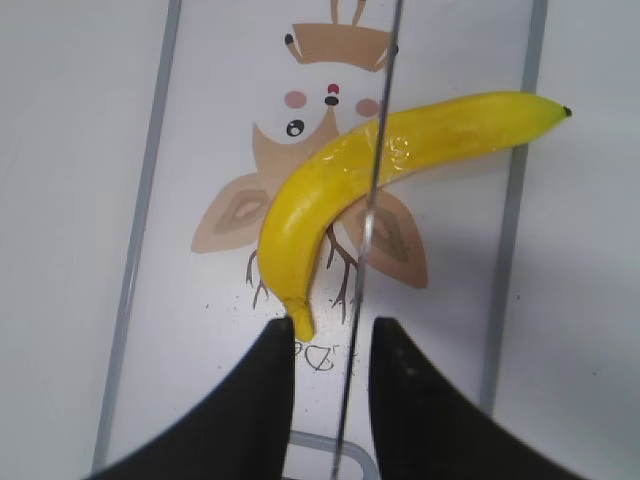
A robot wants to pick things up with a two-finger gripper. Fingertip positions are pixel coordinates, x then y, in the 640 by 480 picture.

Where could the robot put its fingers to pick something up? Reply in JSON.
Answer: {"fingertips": [[332, 124], [405, 204]]}

